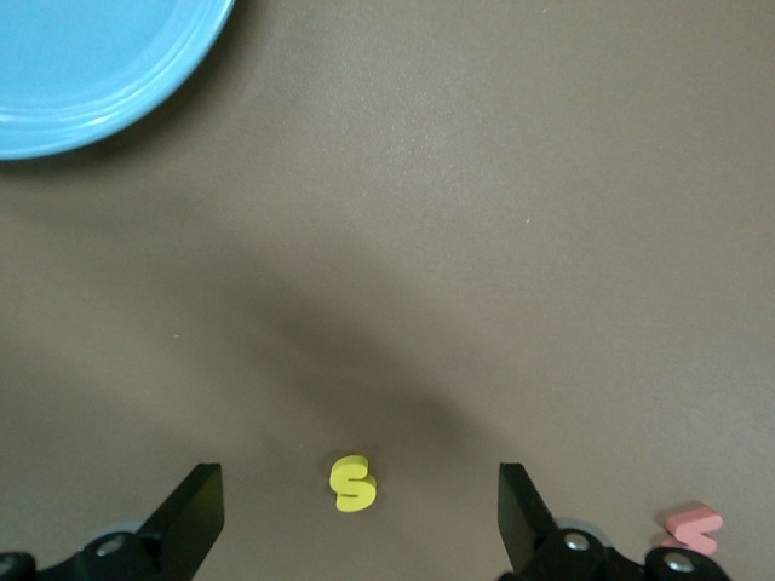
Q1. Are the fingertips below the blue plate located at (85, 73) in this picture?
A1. Yes.

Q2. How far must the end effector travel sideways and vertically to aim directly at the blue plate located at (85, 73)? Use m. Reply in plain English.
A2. It needs 0.110 m left and 0.147 m up.

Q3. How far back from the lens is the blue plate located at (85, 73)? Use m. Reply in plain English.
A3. Maybe 0.182 m.

